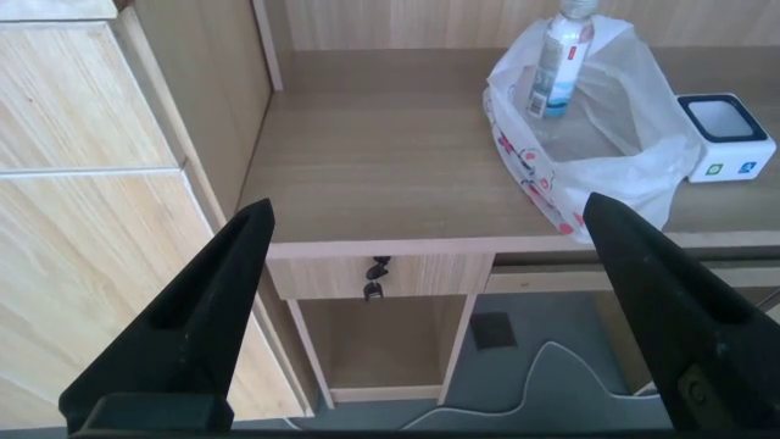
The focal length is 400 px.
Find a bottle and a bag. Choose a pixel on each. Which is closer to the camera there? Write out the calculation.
Bottle: at (569, 29), depth ≈ 46.2 cm
Bag: at (622, 140), depth ≈ 55.7 cm
Depths: 46.2 < 55.7
Closer to the camera: bottle
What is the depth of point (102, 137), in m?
0.346
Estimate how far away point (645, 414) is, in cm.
100.9
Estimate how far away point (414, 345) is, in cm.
97.3
